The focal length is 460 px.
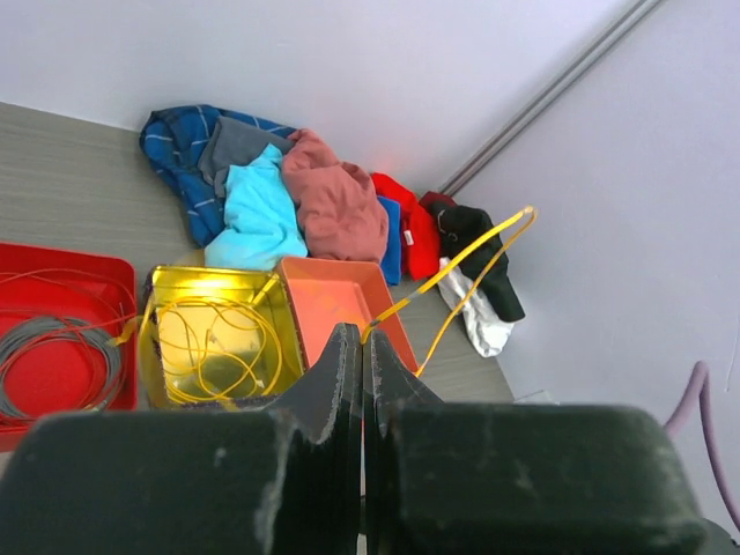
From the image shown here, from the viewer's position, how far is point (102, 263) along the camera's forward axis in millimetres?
489

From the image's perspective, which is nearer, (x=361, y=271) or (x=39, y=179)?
(x=39, y=179)

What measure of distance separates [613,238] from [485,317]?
0.263 m

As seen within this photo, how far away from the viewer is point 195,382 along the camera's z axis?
1.718 ft

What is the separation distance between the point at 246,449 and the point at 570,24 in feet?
3.058

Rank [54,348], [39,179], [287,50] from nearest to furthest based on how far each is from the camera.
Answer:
[54,348] < [39,179] < [287,50]

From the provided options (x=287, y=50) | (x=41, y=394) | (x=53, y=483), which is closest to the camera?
(x=53, y=483)

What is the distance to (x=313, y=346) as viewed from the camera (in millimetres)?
654

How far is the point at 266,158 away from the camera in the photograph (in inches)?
26.86

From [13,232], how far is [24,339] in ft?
0.444

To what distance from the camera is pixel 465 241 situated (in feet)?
2.779

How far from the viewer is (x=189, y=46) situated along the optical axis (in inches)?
23.30

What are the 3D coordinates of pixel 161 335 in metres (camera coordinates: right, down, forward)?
(-0.246, 0.065, 0.530)

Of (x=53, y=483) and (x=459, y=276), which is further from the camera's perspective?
(x=459, y=276)

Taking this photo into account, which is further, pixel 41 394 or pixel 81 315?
pixel 81 315

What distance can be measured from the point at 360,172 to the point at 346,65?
165 millimetres

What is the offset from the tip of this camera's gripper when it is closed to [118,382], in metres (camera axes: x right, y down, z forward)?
(-0.259, 0.088, 0.319)

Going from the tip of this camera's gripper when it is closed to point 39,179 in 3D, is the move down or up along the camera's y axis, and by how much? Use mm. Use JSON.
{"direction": "up", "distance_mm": 140}

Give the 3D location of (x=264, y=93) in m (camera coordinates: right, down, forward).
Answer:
(-0.163, -0.286, 0.691)

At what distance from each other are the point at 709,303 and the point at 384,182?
1.961 ft

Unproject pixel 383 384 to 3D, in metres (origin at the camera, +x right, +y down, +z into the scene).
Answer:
(0.002, 0.021, 0.090)

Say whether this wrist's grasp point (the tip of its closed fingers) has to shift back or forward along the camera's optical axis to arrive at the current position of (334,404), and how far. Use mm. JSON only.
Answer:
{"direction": "back", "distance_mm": 70}

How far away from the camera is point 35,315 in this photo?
464 millimetres

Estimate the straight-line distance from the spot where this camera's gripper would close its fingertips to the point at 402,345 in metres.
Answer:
0.553

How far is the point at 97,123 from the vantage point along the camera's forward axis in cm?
64.1

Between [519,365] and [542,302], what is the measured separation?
0.140m

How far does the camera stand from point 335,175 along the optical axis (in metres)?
0.692
